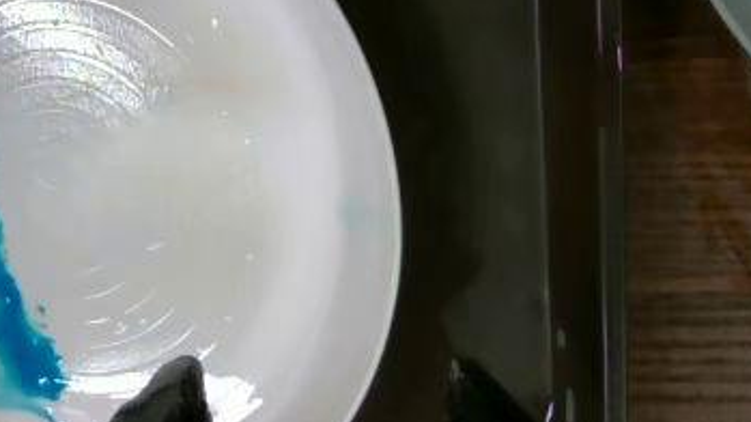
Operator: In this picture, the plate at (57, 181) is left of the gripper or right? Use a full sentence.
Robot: With respect to the fingers, the plate at (57, 181) is located on the left.
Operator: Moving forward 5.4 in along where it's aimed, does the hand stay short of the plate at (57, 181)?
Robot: no
